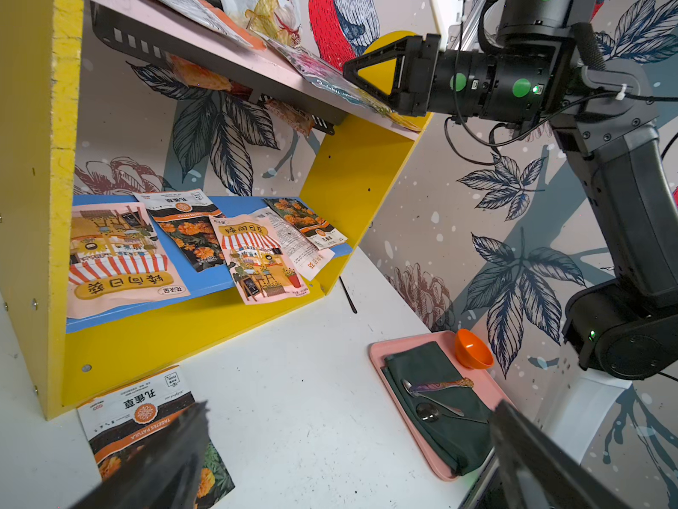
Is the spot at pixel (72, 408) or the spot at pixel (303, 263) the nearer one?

It's the spot at pixel (72, 408).

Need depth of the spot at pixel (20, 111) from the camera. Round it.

The spot at pixel (20, 111) sits about 22 cm away.

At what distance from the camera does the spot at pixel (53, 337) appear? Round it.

Maybe 27 cm.

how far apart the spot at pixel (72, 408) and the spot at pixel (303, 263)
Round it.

About 33 cm.

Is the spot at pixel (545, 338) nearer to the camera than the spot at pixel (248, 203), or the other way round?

It's the spot at pixel (248, 203).

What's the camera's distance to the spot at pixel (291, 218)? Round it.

Roughly 62 cm.

